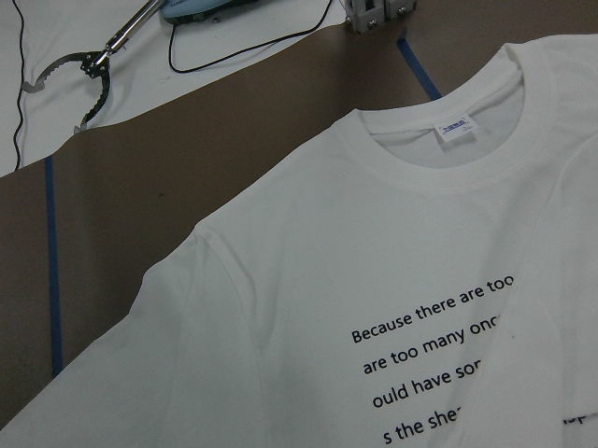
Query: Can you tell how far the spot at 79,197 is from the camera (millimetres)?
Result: about 447 millimetres
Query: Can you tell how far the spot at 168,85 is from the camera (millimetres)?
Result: about 650 millimetres
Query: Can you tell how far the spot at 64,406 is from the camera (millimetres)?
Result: about 350 millimetres
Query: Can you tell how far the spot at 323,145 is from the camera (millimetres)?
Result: about 402 millimetres
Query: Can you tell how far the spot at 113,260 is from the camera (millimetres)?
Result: about 402 millimetres
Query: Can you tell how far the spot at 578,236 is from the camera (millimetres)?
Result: about 314 millimetres
